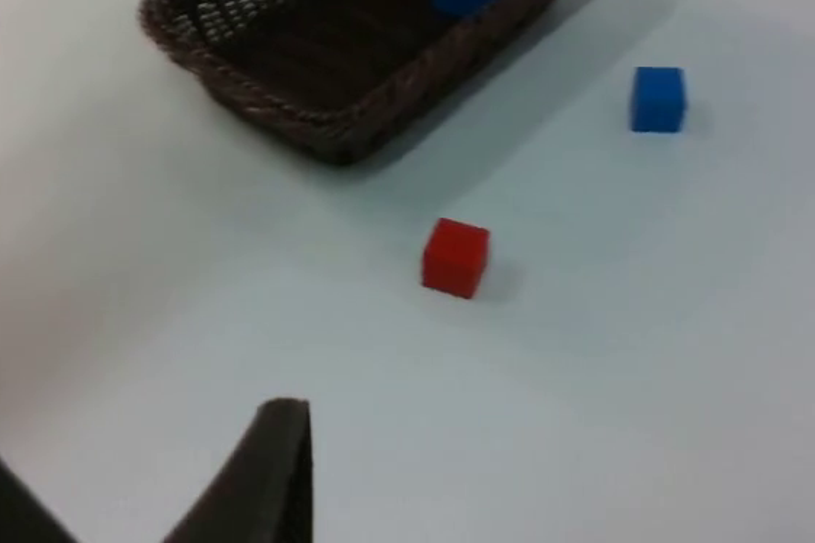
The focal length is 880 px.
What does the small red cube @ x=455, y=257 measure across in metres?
About 0.033m
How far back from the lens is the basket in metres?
About 0.500m
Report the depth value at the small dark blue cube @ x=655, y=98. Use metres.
About 0.528m
